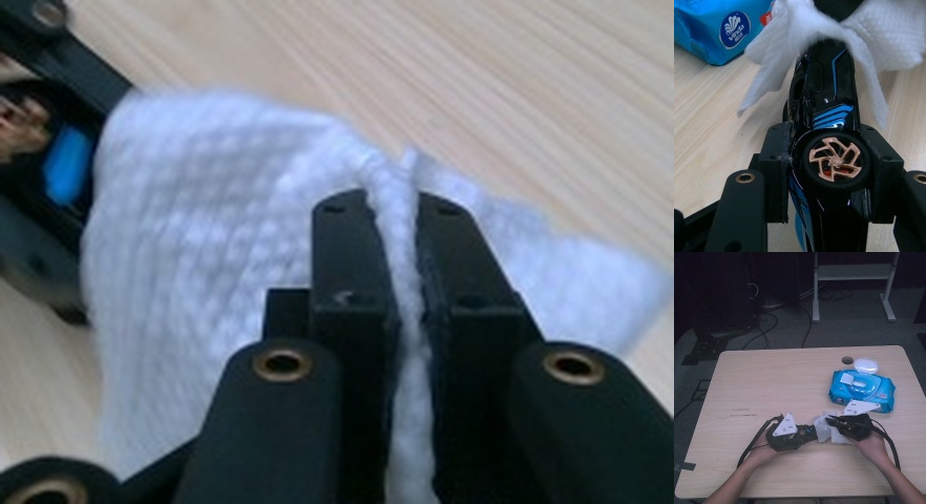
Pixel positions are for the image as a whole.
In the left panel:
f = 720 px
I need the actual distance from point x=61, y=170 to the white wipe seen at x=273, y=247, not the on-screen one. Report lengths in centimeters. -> It comes to 5.8 cm.
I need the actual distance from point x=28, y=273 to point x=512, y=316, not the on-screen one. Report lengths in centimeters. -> It comes to 10.1 cm.
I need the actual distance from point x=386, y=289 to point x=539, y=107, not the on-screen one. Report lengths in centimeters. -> It comes to 18.7 cm.
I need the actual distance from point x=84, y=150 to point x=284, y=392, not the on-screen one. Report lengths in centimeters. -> It comes to 9.7 cm.
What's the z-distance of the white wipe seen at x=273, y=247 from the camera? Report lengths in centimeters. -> It's 10.7 cm away.
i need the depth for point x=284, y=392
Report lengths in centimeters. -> Its depth is about 6.5 cm.
